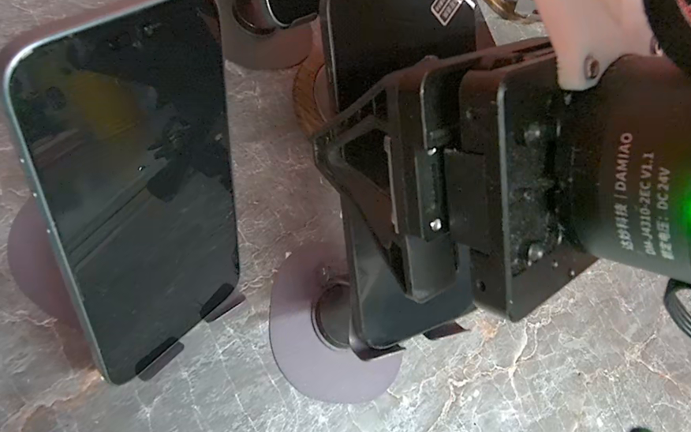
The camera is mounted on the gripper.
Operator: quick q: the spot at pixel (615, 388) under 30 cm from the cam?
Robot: No.
